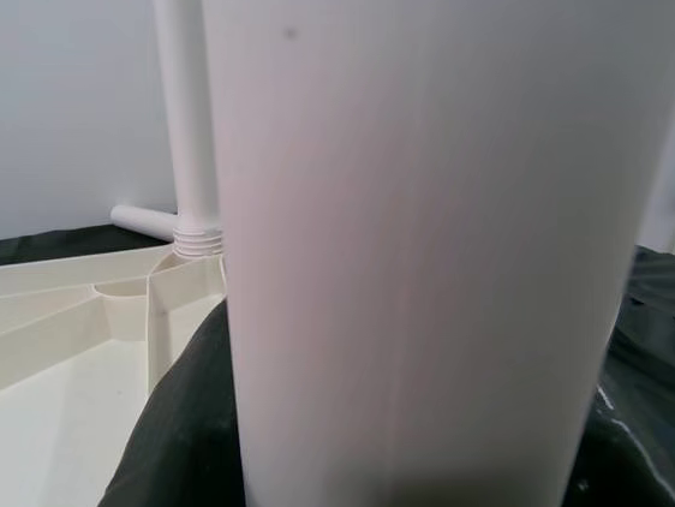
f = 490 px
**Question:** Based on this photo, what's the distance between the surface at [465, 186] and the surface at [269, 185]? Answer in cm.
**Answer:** 2.0 centimeters.

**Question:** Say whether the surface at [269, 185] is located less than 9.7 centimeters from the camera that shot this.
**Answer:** Yes.

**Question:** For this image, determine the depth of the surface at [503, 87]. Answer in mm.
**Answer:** 45 millimeters.

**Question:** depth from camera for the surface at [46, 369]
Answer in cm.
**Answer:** 24.2 centimeters.

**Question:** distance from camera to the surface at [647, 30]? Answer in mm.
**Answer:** 45 millimeters.

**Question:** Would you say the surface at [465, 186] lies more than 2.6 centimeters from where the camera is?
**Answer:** Yes.

